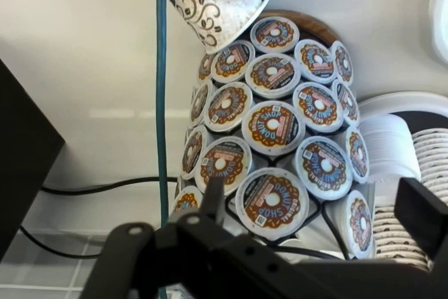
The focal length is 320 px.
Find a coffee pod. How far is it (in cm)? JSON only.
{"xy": [272, 195], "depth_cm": 22.1}
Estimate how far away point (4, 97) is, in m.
0.446
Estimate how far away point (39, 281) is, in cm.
61.9
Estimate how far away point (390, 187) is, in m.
0.412
